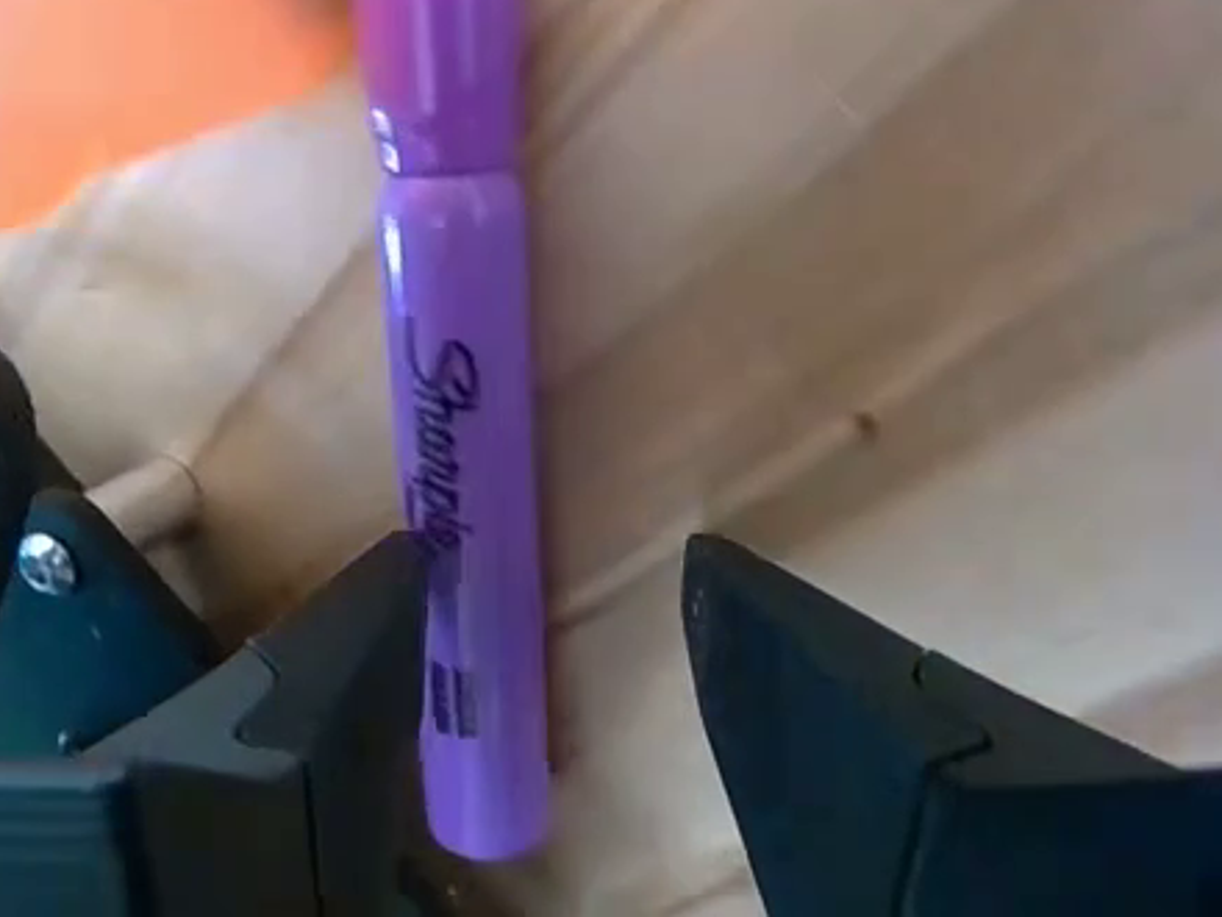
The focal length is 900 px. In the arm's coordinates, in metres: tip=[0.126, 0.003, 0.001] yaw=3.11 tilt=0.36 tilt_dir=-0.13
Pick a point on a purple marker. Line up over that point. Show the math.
Purple marker: at (487, 737)
Where the gripper would land: (593, 545)
Error right in the image ≈ -0.010 m
Error up in the image ≈ -0.023 m
Image right, in the arm's axes = (cos(yaw), sin(yaw)) = (cos(3.11), sin(3.11)) = (-1.000, 0.032)
Image up, in the arm's axes = (-sin(yaw), cos(yaw)) = (-0.032, -1.000)
Move = error right × image right + error up × image up = -0.010 × (-1.000, 0.032) + (-0.023) × (-0.032, -1.000) = (0.011, 0.023) m
New position = tip + move = (0.126, 0.003) + (0.011, 0.023) = (0.137, 0.026) m
Distance to move = √(0.011² + 0.023²) = 0.025 m
Lined up to begin with (within 0.02 m)? 0.025 ≥ 0.02, so no
